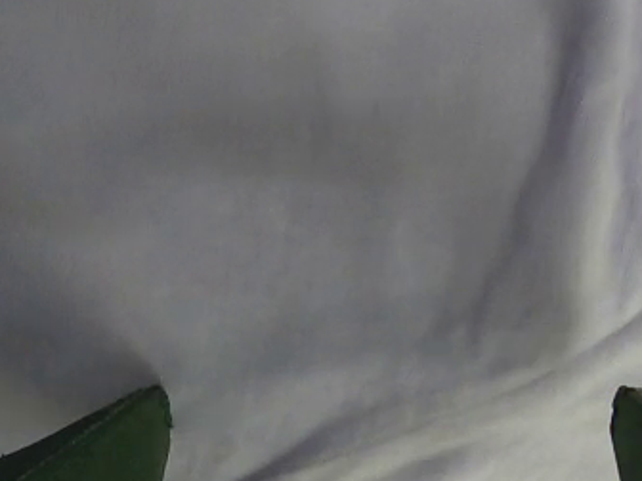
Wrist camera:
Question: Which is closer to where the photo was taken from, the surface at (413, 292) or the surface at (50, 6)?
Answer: the surface at (50, 6)

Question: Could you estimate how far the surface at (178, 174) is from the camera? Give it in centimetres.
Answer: about 13.1 cm

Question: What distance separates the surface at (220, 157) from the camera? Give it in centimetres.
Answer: about 13.1 cm

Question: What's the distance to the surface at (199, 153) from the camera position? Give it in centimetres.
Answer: about 13.0 cm

